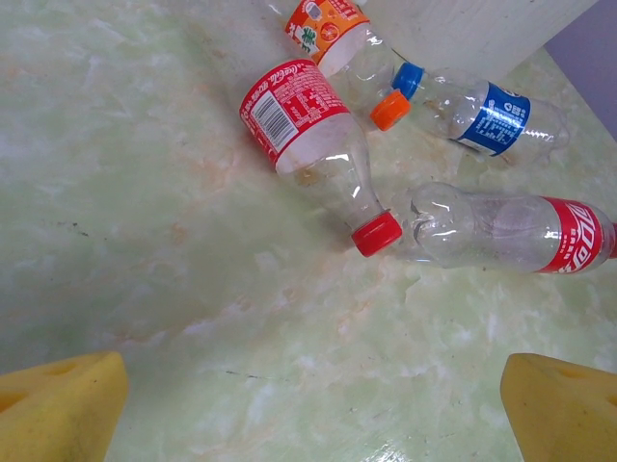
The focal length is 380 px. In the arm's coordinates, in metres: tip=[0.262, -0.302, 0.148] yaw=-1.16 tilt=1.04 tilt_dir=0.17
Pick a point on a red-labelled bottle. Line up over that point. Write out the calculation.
Red-labelled bottle: at (307, 130)
Spot straight below the gripper: (221, 387)
Offset right in the image ≈ 0.024 m
Offset up in the image ≈ 0.139 m
Image right, in the arm's axes = (cos(yaw), sin(yaw)) = (cos(-1.16), sin(-1.16)) = (0.399, -0.917)
Image up, in the arm's axes = (-sin(yaw), cos(yaw)) = (0.917, 0.399)
Move = offset right * image right + offset up * image up = 0.024 * (0.399, -0.917) + 0.139 * (0.917, 0.399) = (0.137, 0.033) m
New position = tip + move = (0.262, -0.302) + (0.137, 0.033) = (0.399, -0.269) m
Distance to move = sqrt(0.137^2 + 0.033^2) = 0.141 m
Already lined up (within 0.02 m)? 0.141 >= 0.02, so no
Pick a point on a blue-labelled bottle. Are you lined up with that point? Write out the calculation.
Blue-labelled bottle: at (487, 115)
Spot straight below the gripper: (221, 387)
Offset right in the image ≈ 0.186 m
Offset up in the image ≈ 0.217 m
Image right, in the arm's axes = (cos(yaw), sin(yaw)) = (cos(-1.16), sin(-1.16)) = (0.399, -0.917)
Image up, in the arm's axes = (-sin(yaw), cos(yaw)) = (0.917, 0.399)
Move = offset right * image right + offset up * image up = 0.186 * (0.399, -0.917) + 0.217 * (0.917, 0.399) = (0.273, -0.084) m
New position = tip + move = (0.262, -0.302) + (0.273, -0.084) = (0.535, -0.386) m
Distance to move = sqrt(0.273^2 + (-0.084)^2) = 0.286 m
Lined up (within 0.02 m)? 0.286 >= 0.02, so no
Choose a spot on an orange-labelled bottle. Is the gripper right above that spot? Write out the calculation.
Orange-labelled bottle: at (328, 27)
Spot straight below the gripper: (221, 387)
Offset right in the image ≈ 0.039 m
Offset up in the image ≈ 0.247 m
Image right, in the arm's axes = (cos(yaw), sin(yaw)) = (cos(-1.16), sin(-1.16)) = (0.399, -0.917)
Image up, in the arm's axes = (-sin(yaw), cos(yaw)) = (0.917, 0.399)
Move = offset right * image right + offset up * image up = 0.039 * (0.399, -0.917) + 0.247 * (0.917, 0.399) = (0.242, 0.063) m
New position = tip + move = (0.262, -0.302) + (0.242, 0.063) = (0.504, -0.239) m
Distance to move = sqrt(0.242^2 + 0.063^2) = 0.250 m
Lined up (within 0.02 m)? 0.250 >= 0.02, so no
